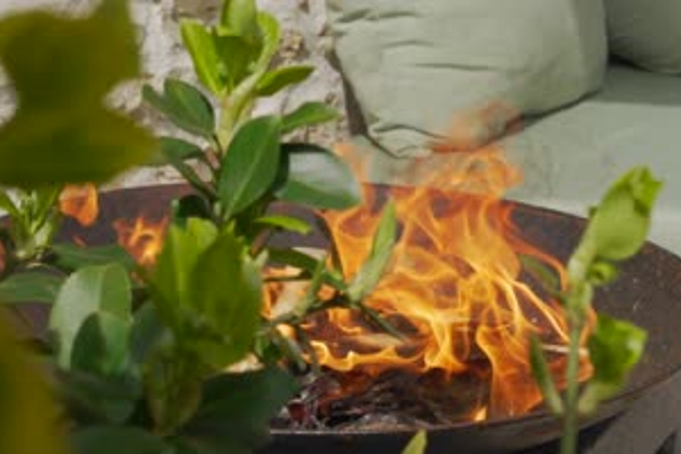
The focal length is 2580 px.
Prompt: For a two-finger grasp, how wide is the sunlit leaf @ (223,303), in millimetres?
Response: 35 mm

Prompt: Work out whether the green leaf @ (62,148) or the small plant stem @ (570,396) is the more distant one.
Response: The small plant stem

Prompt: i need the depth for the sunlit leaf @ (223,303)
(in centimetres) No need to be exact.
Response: 126 cm

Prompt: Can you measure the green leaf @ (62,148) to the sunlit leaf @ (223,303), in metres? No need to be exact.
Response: 0.30 m

